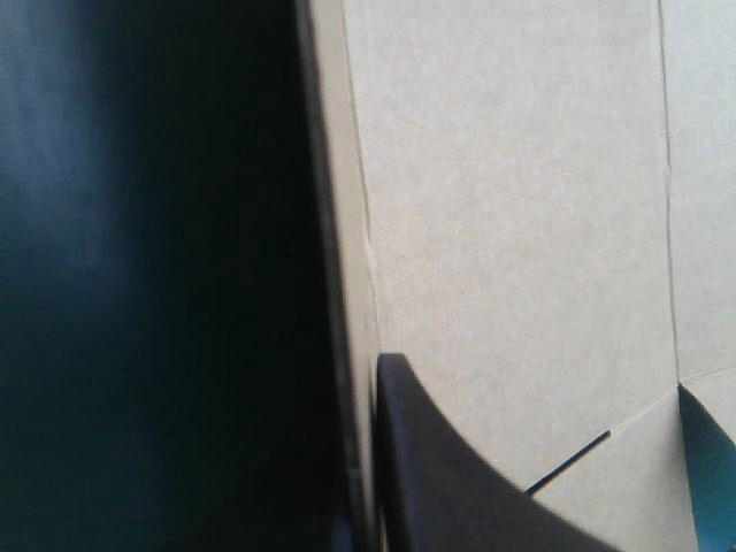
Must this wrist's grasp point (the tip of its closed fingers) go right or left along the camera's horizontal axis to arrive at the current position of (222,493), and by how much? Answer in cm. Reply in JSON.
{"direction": "left", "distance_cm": 4.2}

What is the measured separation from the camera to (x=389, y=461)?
0.09 meters

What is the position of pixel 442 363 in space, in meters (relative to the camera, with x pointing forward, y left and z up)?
(0.212, -0.029, -0.044)

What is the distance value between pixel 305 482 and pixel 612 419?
0.23 meters

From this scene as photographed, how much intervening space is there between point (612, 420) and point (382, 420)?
21.0cm

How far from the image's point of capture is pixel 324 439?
3.28 inches

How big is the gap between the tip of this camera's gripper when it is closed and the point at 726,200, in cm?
26.2

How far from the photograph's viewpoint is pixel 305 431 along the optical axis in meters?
0.09

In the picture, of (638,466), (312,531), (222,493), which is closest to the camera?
(312,531)

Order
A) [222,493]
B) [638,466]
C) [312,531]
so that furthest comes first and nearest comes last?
[638,466], [222,493], [312,531]

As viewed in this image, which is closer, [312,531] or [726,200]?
[312,531]

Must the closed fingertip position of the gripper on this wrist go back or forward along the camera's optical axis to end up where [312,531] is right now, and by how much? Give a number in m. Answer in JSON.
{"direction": "back", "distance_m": 0.059}

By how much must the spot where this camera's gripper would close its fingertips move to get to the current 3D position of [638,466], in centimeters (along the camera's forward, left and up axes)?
(15.9, -13.2, -7.5)

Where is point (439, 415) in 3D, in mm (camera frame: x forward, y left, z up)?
(90, -12, -27)

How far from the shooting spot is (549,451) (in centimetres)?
24.6

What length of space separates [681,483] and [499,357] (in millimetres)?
153

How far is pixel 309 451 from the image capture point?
0.08 meters

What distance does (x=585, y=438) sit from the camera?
10.15 inches

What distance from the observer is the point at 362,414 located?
0.10m

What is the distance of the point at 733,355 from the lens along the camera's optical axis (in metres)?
0.31

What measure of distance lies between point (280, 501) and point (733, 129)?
0.31 metres

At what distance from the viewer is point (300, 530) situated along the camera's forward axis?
2.41 inches

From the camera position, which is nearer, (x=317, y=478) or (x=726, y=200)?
(x=317, y=478)

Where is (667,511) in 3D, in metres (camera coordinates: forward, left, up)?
(0.294, -0.156, -0.135)
